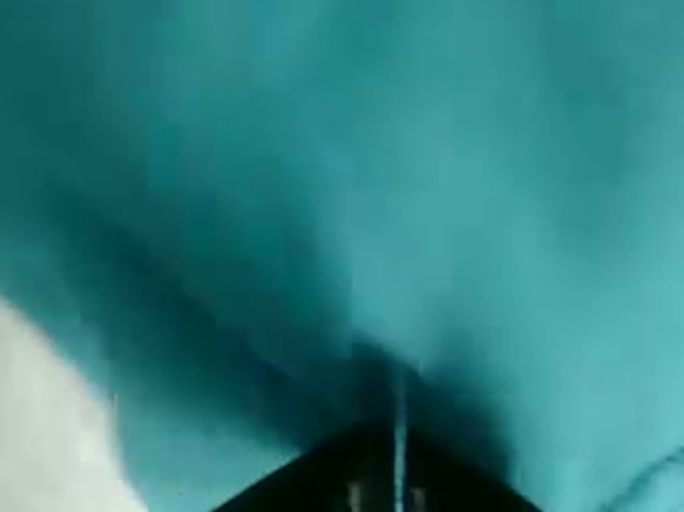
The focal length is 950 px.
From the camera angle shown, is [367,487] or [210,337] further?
[210,337]

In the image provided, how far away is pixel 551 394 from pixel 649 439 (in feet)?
0.056

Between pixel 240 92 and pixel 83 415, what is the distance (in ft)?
0.245

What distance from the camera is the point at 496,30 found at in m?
0.112

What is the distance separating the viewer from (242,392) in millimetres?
154

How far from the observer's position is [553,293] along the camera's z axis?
131 mm

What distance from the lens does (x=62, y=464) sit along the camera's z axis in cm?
18.2

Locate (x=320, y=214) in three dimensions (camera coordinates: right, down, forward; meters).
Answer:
(-0.003, -0.006, 0.133)

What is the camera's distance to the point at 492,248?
129mm

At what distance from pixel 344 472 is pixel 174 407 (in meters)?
0.046

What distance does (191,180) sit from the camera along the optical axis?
0.137 meters

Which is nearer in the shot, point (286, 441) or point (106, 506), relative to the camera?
point (286, 441)

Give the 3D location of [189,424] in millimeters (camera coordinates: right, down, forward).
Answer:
(-25, 28, 160)

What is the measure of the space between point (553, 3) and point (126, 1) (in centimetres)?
5.2

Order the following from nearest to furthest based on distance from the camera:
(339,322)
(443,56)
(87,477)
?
(443,56) < (339,322) < (87,477)

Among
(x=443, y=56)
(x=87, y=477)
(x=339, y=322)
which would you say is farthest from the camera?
(x=87, y=477)

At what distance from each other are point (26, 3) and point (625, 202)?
7.9cm

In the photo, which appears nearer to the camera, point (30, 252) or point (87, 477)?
point (30, 252)

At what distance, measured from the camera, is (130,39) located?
126 mm

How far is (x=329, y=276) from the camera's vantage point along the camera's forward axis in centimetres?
13.8

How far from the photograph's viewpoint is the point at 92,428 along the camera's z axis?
0.570 feet

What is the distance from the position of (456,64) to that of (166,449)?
8.7cm

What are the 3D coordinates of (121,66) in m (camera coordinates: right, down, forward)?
(-0.028, -0.024, 0.129)
